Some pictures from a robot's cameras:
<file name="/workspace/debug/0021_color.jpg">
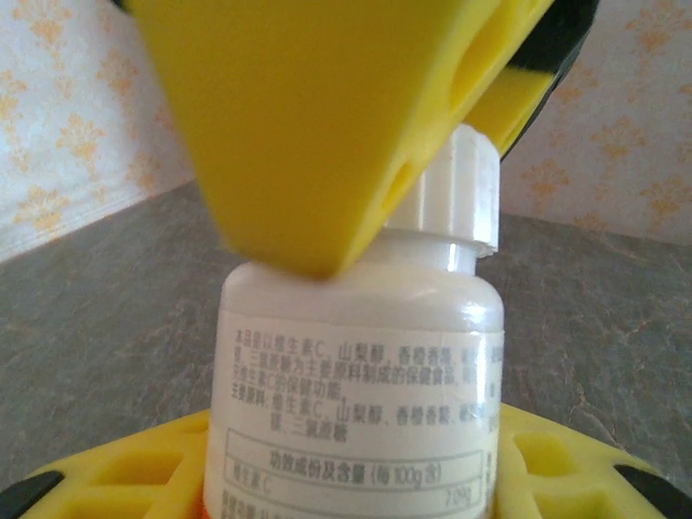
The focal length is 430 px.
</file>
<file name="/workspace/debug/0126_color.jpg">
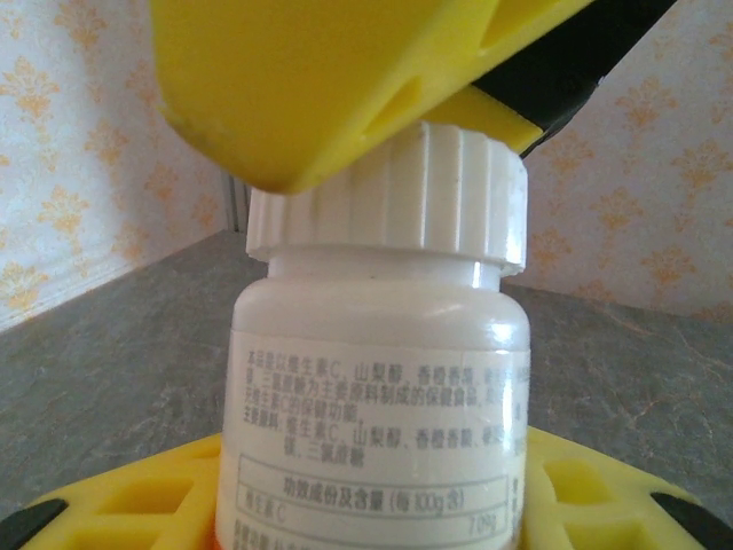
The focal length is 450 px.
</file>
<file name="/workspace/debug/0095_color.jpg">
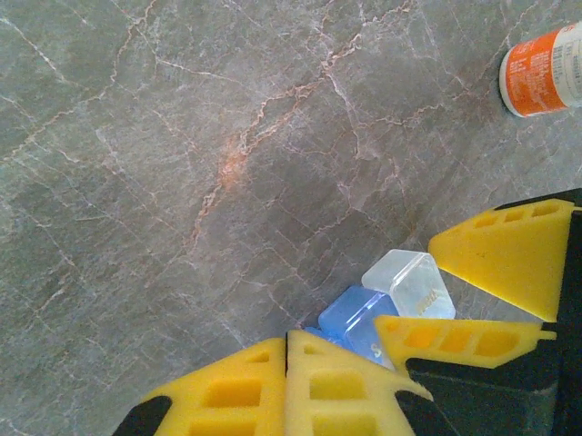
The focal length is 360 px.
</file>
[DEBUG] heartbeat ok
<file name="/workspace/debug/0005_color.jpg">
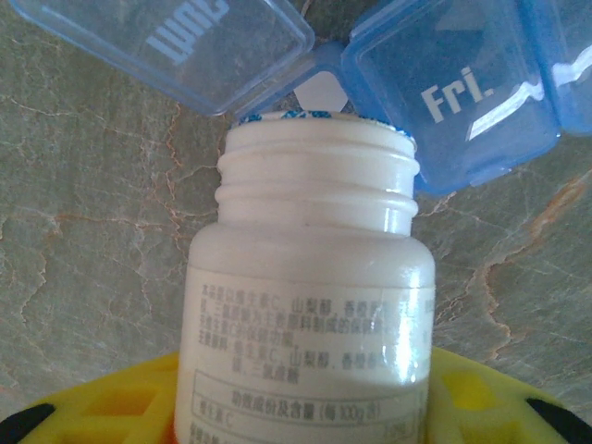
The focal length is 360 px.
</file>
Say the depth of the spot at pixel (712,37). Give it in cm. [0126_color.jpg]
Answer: 45.4
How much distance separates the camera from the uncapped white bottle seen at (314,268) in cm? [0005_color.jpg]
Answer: 5.5
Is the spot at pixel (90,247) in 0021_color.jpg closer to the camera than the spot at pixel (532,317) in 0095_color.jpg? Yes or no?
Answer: no
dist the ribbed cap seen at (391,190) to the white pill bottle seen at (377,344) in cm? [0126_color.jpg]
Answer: 1.7
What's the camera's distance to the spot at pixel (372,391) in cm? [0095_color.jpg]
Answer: 6.2
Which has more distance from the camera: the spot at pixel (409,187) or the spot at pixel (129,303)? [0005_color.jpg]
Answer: spot at pixel (129,303)
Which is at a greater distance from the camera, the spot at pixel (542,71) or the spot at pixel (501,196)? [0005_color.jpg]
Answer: spot at pixel (501,196)
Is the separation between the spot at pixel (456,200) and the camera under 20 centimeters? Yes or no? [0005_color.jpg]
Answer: yes
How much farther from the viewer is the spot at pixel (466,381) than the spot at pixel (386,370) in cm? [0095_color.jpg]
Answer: 2.4
